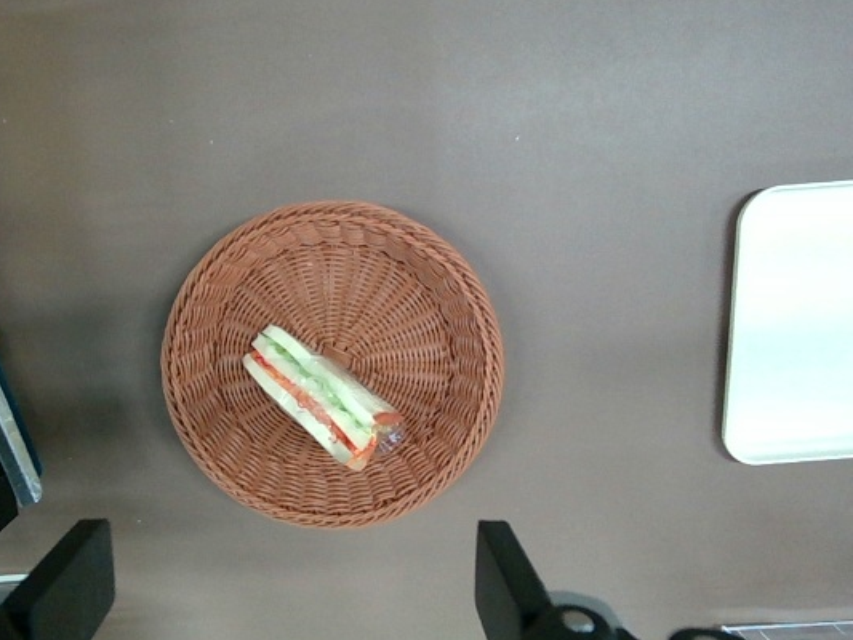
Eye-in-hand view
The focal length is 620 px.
Q1. Looking at this photo, what's the depth of the basket?
A. 57.0 cm B. 29.2 cm
A1. A. 57.0 cm

Q2. What's the basket's width?
A. 52.2 cm B. 29.5 cm C. 92.5 cm
A2. B. 29.5 cm

